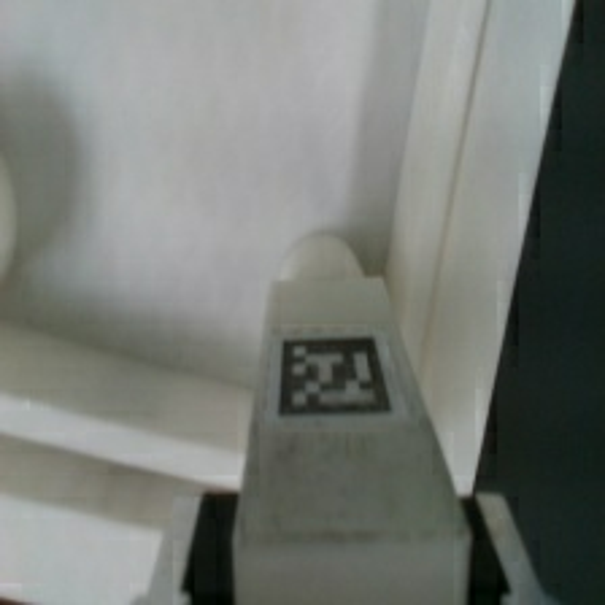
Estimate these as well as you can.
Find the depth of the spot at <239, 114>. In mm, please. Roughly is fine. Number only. 124
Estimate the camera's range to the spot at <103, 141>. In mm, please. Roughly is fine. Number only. 124
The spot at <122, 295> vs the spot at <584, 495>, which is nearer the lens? spot at <122, 295>
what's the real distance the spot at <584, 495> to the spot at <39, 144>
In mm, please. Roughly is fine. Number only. 192
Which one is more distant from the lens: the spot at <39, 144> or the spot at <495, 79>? spot at <39, 144>
